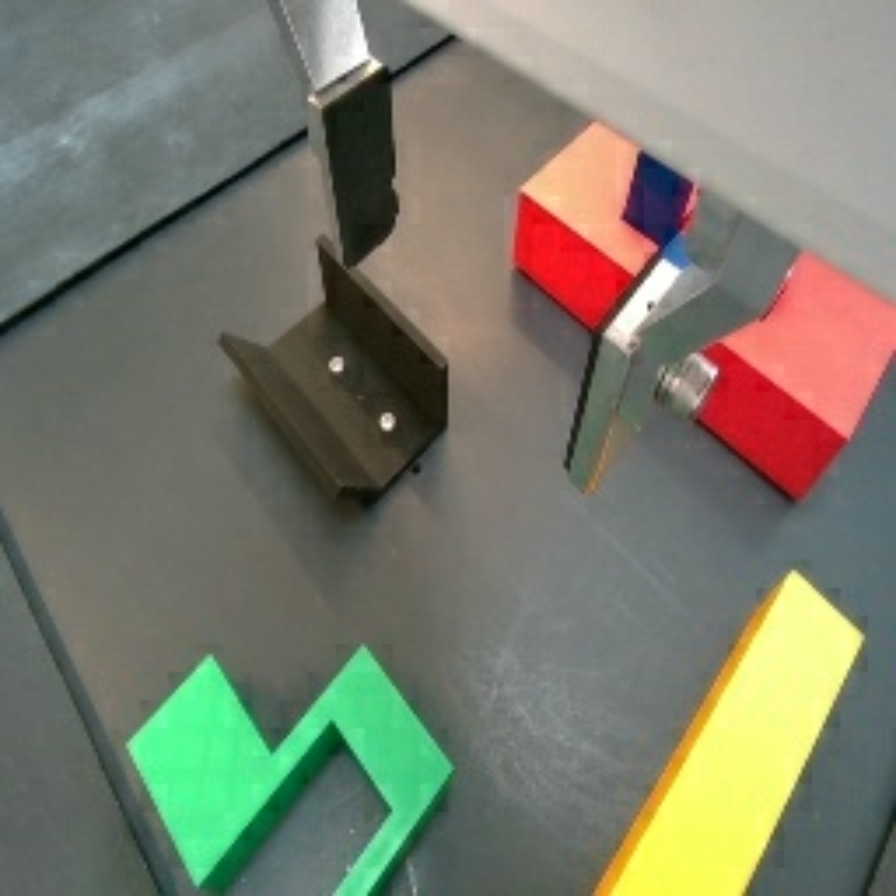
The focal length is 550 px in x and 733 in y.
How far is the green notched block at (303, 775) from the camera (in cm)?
24.3
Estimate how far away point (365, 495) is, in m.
0.33
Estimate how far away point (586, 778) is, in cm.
26.9
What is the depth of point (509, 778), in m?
0.27
